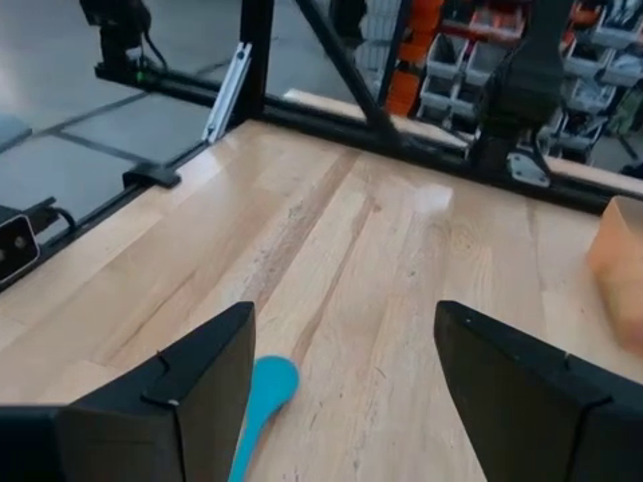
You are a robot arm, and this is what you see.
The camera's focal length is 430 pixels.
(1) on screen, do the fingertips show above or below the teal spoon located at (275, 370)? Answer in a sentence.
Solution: The fingertips appear above the teal spoon located at (275, 370) in the image.
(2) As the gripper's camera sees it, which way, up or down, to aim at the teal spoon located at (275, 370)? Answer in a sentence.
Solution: Going by the hand-eye camera, the hand must shift toward the teal spoon located at (275, 370) down.
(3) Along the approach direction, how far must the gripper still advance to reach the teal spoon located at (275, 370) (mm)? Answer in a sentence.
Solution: The forward distance from the fingertips along the gripper's pointing direction to the teal spoon located at (275, 370) is 155mm.
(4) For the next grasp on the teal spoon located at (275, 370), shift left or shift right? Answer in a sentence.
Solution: The teal spoon located at (275, 370) lies to the gripper's left.
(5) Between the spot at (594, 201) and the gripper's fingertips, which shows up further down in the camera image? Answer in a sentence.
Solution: In the camera image, the gripper's fingertips appear further down.
